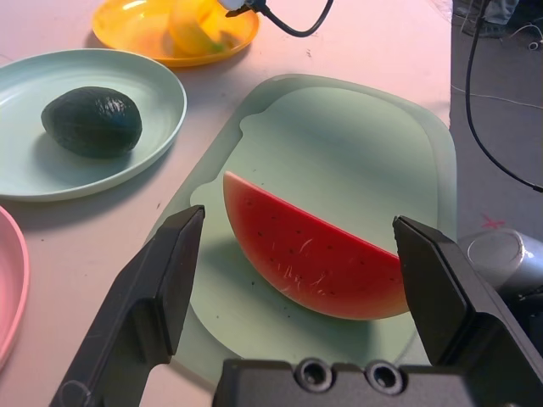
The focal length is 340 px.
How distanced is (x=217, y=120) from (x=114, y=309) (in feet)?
0.854

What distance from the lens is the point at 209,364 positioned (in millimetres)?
177

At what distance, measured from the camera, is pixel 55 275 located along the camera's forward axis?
0.208 meters

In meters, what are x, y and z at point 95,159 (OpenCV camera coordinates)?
(-0.140, -0.036, 0.265)

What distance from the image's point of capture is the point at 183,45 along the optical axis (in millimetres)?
374

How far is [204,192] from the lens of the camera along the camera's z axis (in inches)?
9.99

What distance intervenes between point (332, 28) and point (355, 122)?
213mm

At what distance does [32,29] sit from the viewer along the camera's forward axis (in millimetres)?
392

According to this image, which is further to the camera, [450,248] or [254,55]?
[254,55]

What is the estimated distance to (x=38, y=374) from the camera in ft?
0.568

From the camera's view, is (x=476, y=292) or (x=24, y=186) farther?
(x=24, y=186)

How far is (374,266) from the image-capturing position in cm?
15.2

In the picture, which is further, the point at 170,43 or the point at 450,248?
the point at 170,43

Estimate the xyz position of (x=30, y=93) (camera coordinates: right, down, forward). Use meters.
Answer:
(-0.221, -0.102, 0.304)

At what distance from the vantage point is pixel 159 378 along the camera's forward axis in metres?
0.176

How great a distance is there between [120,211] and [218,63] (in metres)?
0.221

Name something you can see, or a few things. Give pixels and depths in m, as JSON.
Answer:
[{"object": "yellow banana", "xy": [193, 24], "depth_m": 0.377}]
